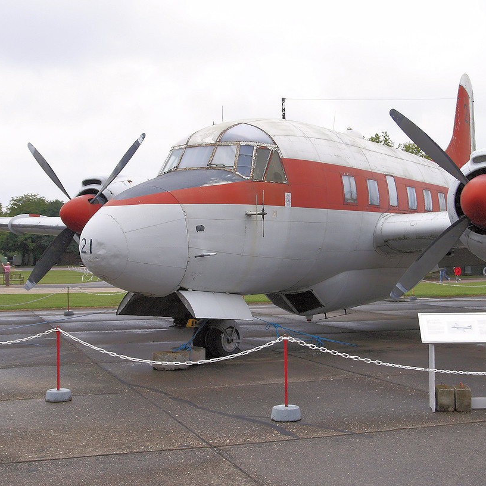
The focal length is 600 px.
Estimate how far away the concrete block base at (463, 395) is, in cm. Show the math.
Edge pixels: (461, 383), (463, 411)
True size ≈ 32.4 cm
Size in pixels = sqrt((463 - 461)^2 + (411 - 383)^2) = 28 px
Distance from the camera = focal length * true size / size in pixels = 600 * 32.4 / 28 = 694.3 cm
